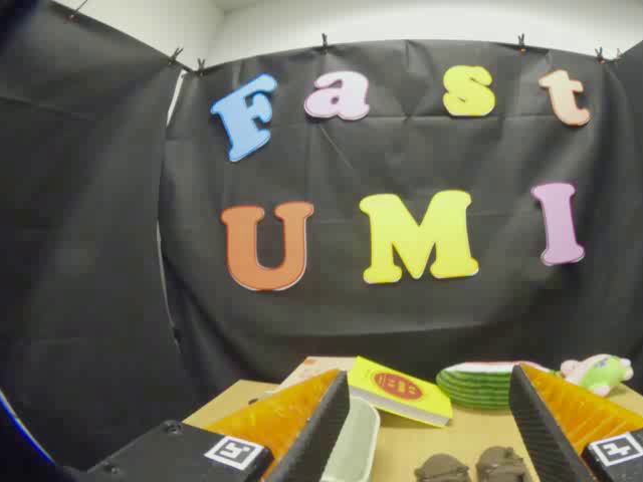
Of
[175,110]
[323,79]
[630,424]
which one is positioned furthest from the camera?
[175,110]

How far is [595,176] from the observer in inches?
29.55

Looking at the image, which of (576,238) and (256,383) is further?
(256,383)

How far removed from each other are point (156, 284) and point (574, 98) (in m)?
1.744

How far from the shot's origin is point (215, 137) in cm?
124.0

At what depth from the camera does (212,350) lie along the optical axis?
1113 millimetres

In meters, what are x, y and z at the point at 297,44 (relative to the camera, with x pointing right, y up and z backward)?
(-0.198, 1.017, -1.237)

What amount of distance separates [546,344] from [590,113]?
0.968 meters

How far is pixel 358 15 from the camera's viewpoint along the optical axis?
3.862ft

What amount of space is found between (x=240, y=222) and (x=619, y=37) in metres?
1.954

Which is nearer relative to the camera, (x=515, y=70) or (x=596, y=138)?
(x=596, y=138)

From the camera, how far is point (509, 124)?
2.942ft

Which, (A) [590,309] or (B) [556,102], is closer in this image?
(A) [590,309]

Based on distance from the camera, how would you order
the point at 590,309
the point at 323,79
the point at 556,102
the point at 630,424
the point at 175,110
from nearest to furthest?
the point at 630,424 < the point at 590,309 < the point at 556,102 < the point at 323,79 < the point at 175,110

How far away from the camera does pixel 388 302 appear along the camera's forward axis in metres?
0.954

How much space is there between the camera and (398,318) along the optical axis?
93.8cm

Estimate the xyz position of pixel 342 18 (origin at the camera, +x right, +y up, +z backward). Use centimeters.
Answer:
(-1.8, 120.9, -120.1)

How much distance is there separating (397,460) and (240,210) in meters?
0.985

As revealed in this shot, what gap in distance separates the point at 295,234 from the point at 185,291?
0.527 meters

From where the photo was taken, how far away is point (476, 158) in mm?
929

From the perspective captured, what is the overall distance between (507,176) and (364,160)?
476 mm

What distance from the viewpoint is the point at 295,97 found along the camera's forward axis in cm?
115.4

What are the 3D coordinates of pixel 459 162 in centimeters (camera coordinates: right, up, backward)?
(43.1, 29.6, -94.4)
